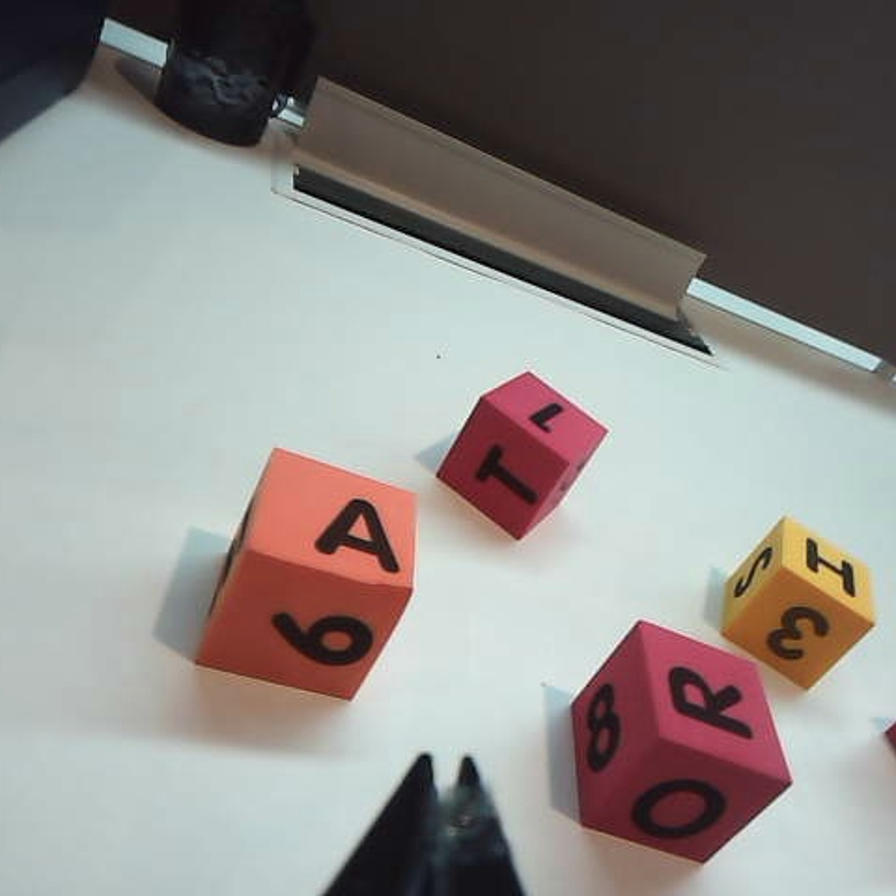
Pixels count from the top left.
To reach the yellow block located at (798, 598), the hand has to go right.
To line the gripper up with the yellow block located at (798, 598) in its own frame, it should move 13 centimeters right and 17 centimeters down.
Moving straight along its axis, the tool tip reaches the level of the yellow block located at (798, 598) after 24 centimeters.
